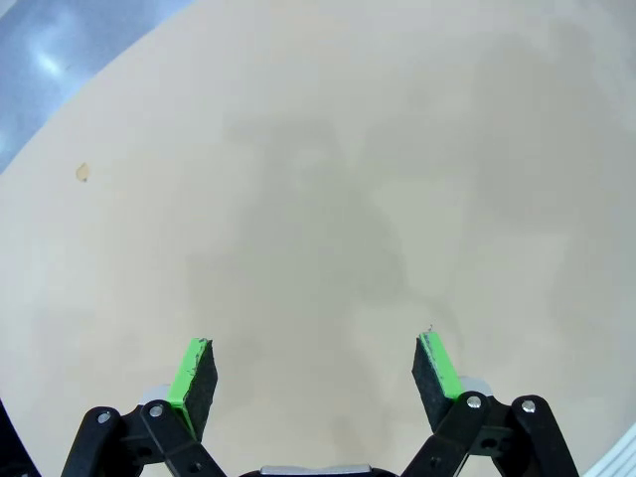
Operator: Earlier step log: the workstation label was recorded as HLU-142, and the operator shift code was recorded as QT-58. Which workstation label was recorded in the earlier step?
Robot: The workstation label was recorded as HLU-142.
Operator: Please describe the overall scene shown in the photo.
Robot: The photo looks down on a pale tabletop with a curved edge, across which soft shadows fall. An open gripper with black and bright green parts extends into view from the bottom, and a small brownish mark lies towards the left of the surface. No object is held between the jaws.
Operator: How far back from the lens is the spot at 141,310 in meters? Number only.
Robot: 0.267
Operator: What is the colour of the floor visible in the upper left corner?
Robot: The floor in the upper left corner is a greyish blue.
Operator: What's the z-distance of the spot at 180,337 from the camera in meters? Number only.
Robot: 0.261
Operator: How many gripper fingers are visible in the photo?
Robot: Two gripper fingers are visible.
Operator: Depth of the spot at 611,221 from the viewer in meters? Number only.
Robot: 0.240
Operator: Can you tell how far the bare tan tabletop seen at 318,179 is from the camera in meters? Number only.
Robot: 0.266
